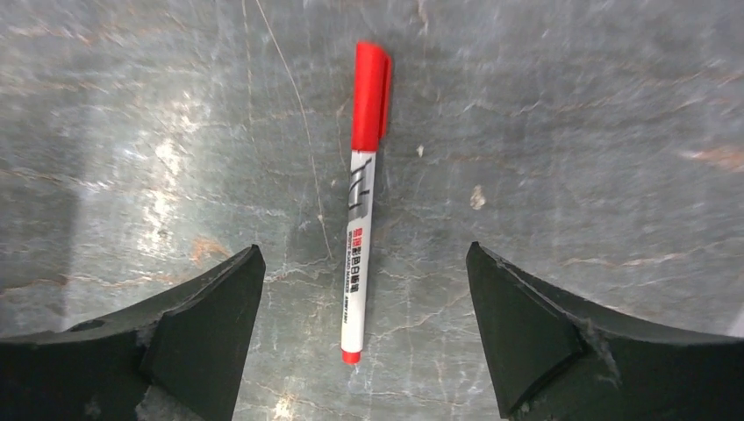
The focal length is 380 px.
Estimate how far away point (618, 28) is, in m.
0.16
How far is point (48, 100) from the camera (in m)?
0.16
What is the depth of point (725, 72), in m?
0.16
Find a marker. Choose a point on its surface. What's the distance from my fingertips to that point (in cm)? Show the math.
Where the fingertips would meet: pixel (366, 254), depth ≈ 15.0 cm
Marker: pixel (373, 74), depth ≈ 14.7 cm
Forward = object depth - fingertip depth = 14.7 - 15.0 = -0.3 cm
Right of the fingertips ≈ 0.3 cm
Down from the fingertips ≈ -7.0 cm
Total distance = √(forward² + right² + down²) = √((-0.3)² + 0.3² + (-7.0)²) = 7.0 cm
